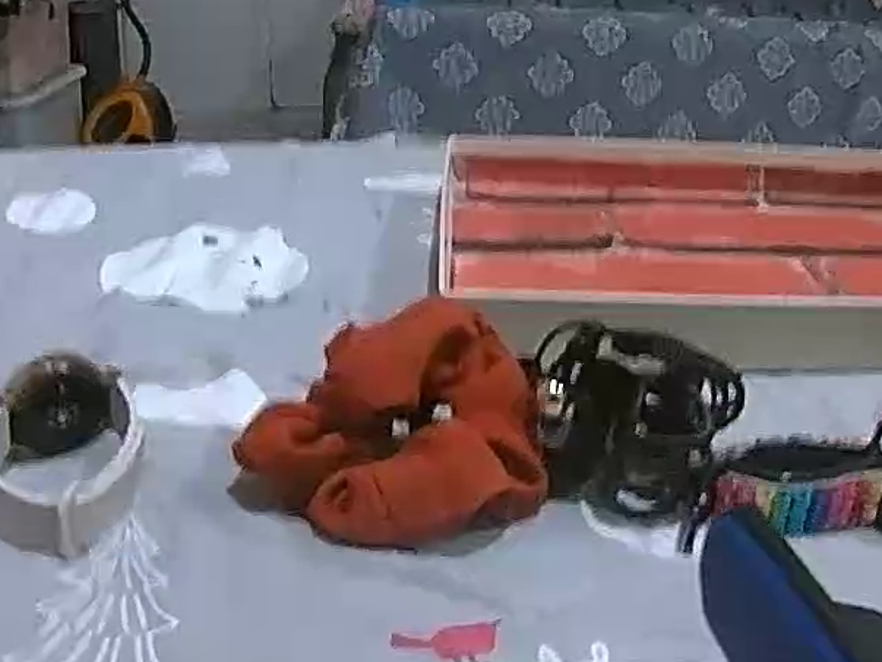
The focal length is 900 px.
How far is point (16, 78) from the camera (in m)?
2.818
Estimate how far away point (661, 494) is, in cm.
26.3
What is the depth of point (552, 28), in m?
1.588
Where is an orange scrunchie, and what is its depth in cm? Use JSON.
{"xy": [326, 453], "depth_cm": 27.0}
